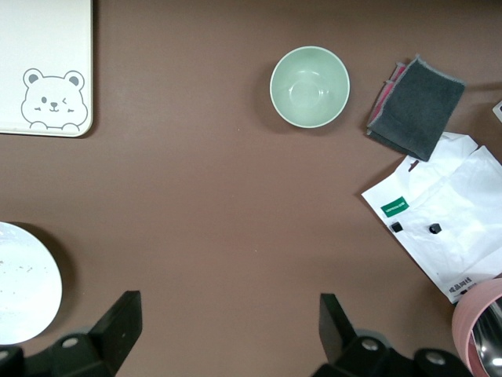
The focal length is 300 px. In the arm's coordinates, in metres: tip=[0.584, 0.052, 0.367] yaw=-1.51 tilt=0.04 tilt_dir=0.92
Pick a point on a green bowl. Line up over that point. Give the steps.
Green bowl: pixel (310, 87)
Where the gripper would land: (252, 205)
Offset right in the image: about 0.098 m
Offset up in the image: about 0.196 m
Image right, in the arm's axes = (cos(yaw), sin(yaw)) = (cos(-1.51), sin(-1.51)) = (0.061, -0.998)
Image up, in the arm's axes = (-sin(yaw), cos(yaw)) = (0.998, 0.061)
Move = offset right * image right + offset up * image up = 0.098 * (0.061, -0.998) + 0.196 * (0.998, 0.061) = (0.202, -0.086) m
Goal = tip + move = (0.584, 0.052) + (0.202, -0.086) = (0.786, -0.034) m
Length of the move = sqrt(0.202^2 + (-0.086)^2) = 0.220 m
Lined up before moving (within 0.02 m)? 0.220 >= 0.02, so no
